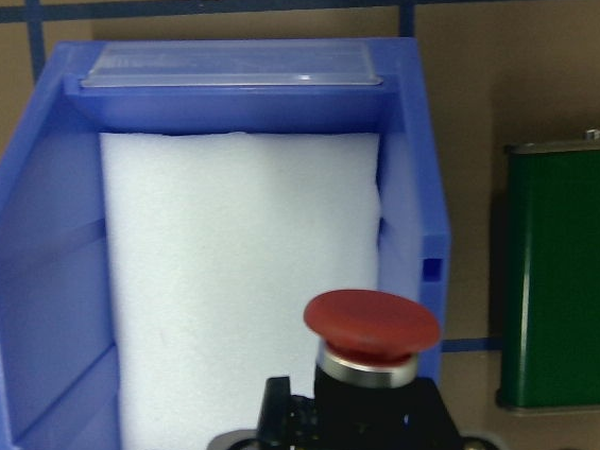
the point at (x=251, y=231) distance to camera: 12in
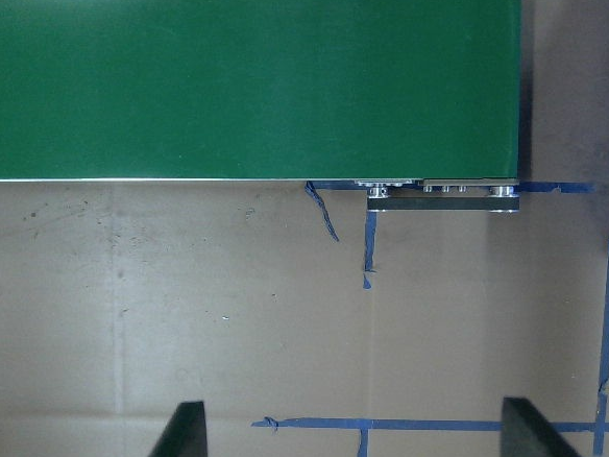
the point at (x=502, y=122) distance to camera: 15in
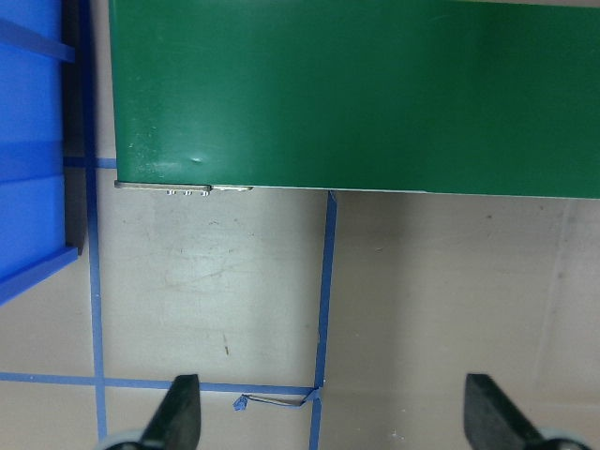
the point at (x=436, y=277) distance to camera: 18in
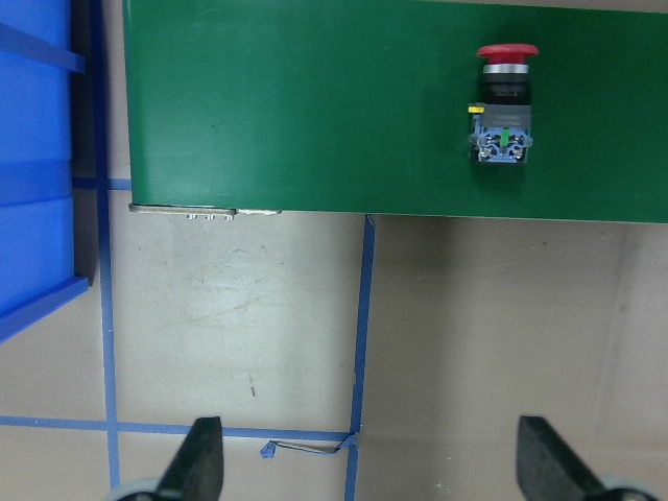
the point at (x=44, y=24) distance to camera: 14in
